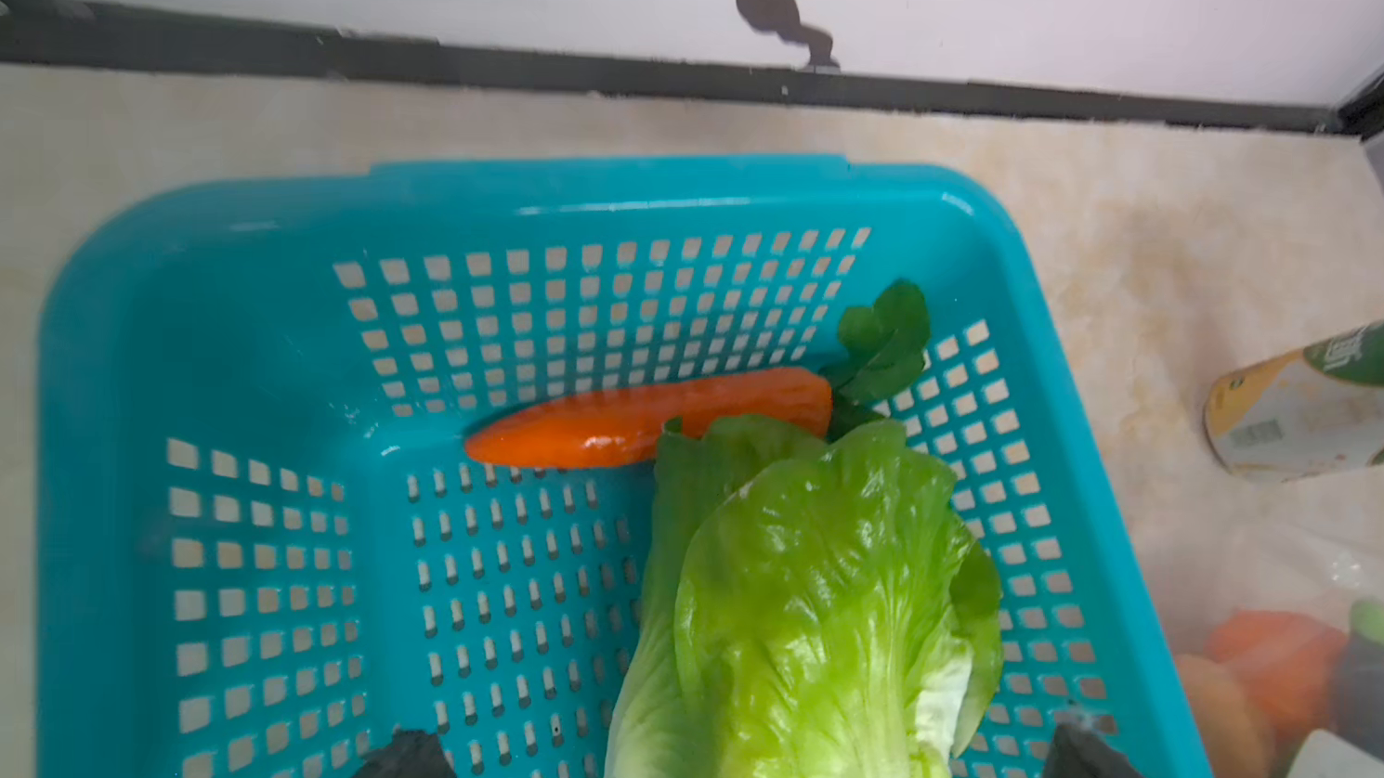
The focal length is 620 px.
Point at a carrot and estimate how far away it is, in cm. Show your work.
Position in the image: (594, 429)
Edge pixels: (466, 446), (833, 400)
Apparent size = √((833 - 466)² + (446 - 400)²) = 370 px
Actual size ≈ 14.1 cm
Distance from the camera = focal length × actual size / apparent size = 620 × 14.1 / 370 = 23.6 cm
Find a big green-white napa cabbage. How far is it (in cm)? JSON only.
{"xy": [811, 684], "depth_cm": 16.4}
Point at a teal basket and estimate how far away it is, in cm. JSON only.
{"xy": [309, 584], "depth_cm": 18.0}
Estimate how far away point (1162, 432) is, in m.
0.37
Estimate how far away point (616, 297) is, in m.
0.20
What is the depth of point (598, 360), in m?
0.23
